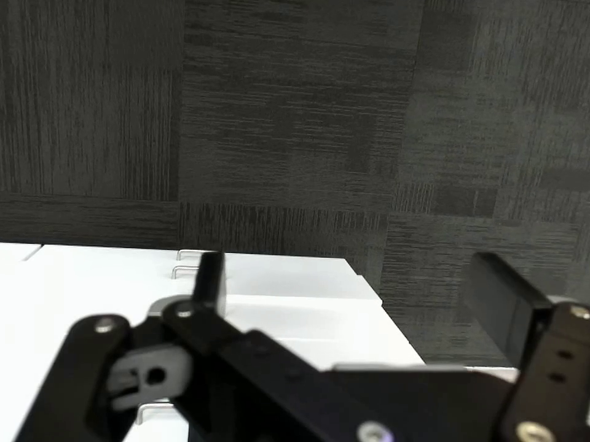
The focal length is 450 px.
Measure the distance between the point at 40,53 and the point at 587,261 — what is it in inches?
67.56

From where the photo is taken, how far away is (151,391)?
112 mm

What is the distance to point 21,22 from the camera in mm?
1081

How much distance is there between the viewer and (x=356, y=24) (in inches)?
47.47

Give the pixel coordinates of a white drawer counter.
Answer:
(76, 289)

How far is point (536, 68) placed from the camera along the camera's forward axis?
1316 mm

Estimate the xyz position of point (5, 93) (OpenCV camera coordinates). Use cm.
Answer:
(-74.6, -32.9, 111.4)

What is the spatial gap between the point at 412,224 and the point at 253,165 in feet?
1.673

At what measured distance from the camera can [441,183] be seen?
4.452 ft

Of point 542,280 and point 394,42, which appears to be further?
point 542,280

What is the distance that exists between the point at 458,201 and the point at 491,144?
185 mm

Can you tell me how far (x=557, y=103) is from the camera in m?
1.354

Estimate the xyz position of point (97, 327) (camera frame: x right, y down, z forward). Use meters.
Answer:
(-0.046, 0.025, 0.101)

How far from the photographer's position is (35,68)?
111.0cm

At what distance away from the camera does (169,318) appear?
0.357 ft

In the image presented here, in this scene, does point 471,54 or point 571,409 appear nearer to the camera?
point 571,409

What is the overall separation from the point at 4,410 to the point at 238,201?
823 mm
